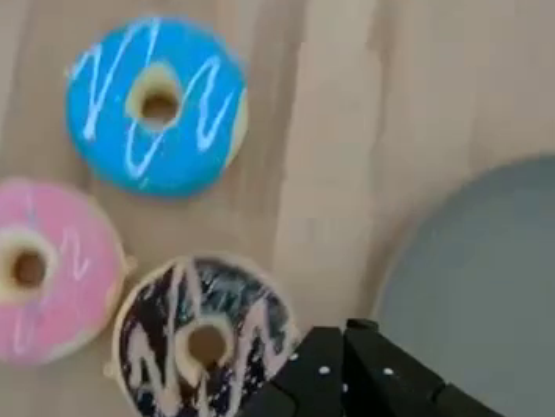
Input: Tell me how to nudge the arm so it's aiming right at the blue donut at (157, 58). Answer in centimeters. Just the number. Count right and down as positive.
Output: [-7.1, -5.7]
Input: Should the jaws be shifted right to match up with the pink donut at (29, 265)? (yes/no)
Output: No
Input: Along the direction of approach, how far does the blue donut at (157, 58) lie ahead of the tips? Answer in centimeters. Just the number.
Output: 14.8
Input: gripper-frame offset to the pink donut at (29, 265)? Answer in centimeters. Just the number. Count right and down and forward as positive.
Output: [-13.2, 3.2, 11.9]
